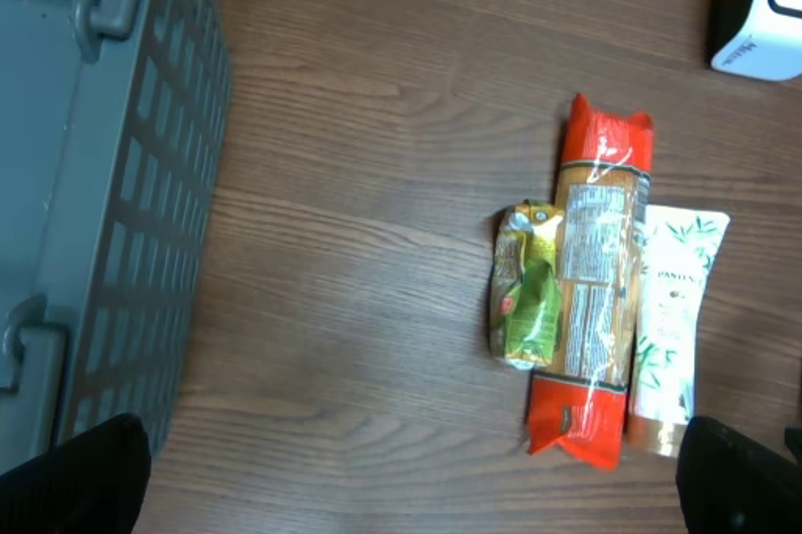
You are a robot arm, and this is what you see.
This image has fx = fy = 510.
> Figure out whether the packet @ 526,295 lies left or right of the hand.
right
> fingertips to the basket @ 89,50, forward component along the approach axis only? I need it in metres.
about 0.108 m
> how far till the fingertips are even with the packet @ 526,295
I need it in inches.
about 10.7 in
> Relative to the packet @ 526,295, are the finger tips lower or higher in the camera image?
lower
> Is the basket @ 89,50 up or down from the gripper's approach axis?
up
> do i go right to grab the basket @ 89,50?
no
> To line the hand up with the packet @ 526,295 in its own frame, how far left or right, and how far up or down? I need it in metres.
right: 0.093 m; down: 0.123 m
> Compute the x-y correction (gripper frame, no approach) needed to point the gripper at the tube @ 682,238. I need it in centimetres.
right: 24.0 cm; down: 10.1 cm
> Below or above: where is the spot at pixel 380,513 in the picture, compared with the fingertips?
below
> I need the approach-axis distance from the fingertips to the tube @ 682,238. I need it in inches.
about 13.1 in
